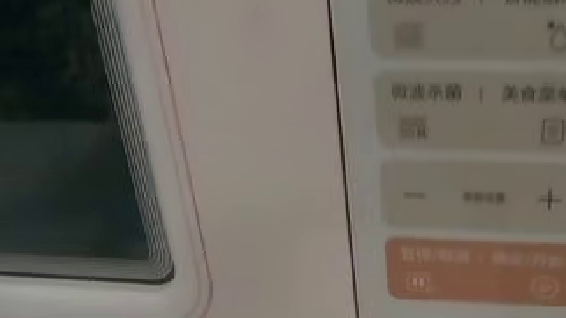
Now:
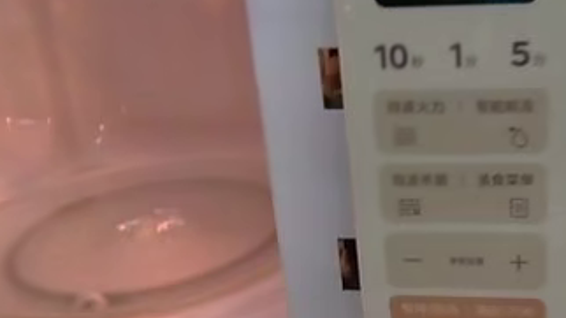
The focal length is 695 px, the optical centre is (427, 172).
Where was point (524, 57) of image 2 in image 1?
out of view
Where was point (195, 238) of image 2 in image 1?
hidden
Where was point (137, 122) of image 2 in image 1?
hidden
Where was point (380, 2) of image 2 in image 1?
out of view
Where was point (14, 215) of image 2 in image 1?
out of view
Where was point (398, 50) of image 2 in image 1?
out of view
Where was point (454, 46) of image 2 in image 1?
out of view
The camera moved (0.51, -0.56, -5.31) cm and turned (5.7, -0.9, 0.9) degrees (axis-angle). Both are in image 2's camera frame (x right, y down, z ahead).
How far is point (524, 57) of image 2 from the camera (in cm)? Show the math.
Match in image 1: out of view, so can't triangulate
Depth by eye ~ 22.3 cm
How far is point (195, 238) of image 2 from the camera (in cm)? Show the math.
Match in image 1: hidden, so can't triangulate
Depth by eye ~ 42.5 cm
